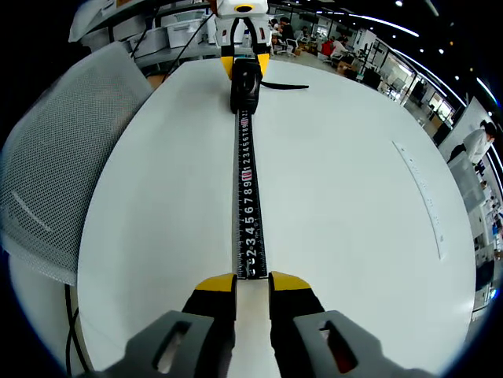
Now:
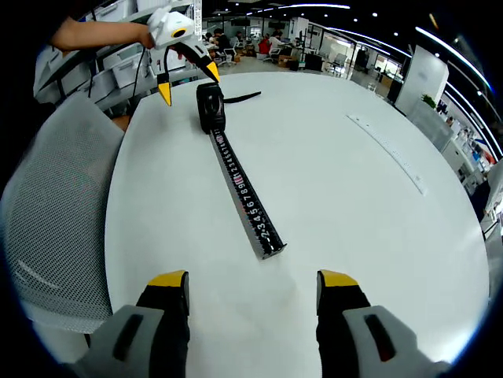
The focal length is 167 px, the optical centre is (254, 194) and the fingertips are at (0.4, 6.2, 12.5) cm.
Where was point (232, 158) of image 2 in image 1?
[249, 148]
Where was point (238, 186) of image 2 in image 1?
[243, 183]
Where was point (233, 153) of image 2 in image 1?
[251, 143]
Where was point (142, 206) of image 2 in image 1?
[138, 171]
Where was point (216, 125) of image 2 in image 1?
[246, 106]
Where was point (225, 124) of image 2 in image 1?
[255, 108]
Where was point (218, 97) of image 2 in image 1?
[254, 75]
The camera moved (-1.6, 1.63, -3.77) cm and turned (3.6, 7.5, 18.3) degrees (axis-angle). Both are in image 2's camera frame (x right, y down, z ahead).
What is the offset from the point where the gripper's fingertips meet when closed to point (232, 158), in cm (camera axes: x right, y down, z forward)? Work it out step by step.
Match in image 1: (249, 148)
Lens distortion: small
With the camera's turn undone = (249, 148) rotated by (-3.6, -7.5, -18.3) degrees = (215, 166)
Disparity in x = 215 - 232 = -17 px
Pixels from centre = 215 - 254 = -39 px
Depth = (focal length * move right - pixels from centre * move ahead) / disparity = (167 * (-1.6) - (-39) * (-3.77)) / (-17) = (-267.2 - 147.03) / (-17) = -414.23 / (-17) = 24.4 cm
Right of the camera ≈ -3.3 cm
Down from the camera ≈ -5.4 cm
Offset = (right, down, depth) - fingertips = (-3.3, -5.4, 24.4) - (0.4, 6.2, 12.5) = (-3.7, -11.6, 11.9) cm
Would the fingertips close on that exact spot? no
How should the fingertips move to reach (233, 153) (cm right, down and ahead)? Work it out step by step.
Match in image 1: (251, 143)
Lens distortion: small
With the camera's turn undone = (251, 143) rotated by (-3.6, -7.5, -18.3) degrees = (215, 160)
Disparity in x = 215 - 233 = -18 px
Pixels from centre = 215 - 254 = -39 px
Depth = (focal length * move right - pixels from centre * move ahead) / disparity = (167 * (-1.6) - (-39) * (-3.77)) / (-18) = (-267.2 - 147.03) / (-18) = -414.23 / (-18) = 23.0 cm
Right of the camera = (x - centre x) * depth / focal length = (233 - 254) * 23.0 / 167 = -2.9 cm
Down from the camera = (y - centre y) * depth / focal length = (153 - 194) * 23.0 / 167 = -5.6 cm
Offset = (right, down, depth) - fingertips = (-2.9, -5.6, 23.0) - (0.4, 6.2, 12.5) = (-3.3, -11.8, 10.5) cm
Would the fingertips close on that exact spot? no
